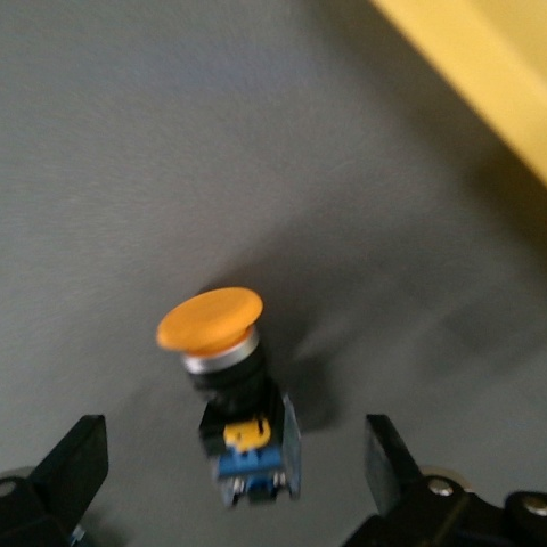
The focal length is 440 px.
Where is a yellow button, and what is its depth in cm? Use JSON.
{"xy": [211, 319], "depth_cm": 15.1}
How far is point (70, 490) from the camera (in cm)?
12.3
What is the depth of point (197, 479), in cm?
21.0
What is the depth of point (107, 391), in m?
0.197
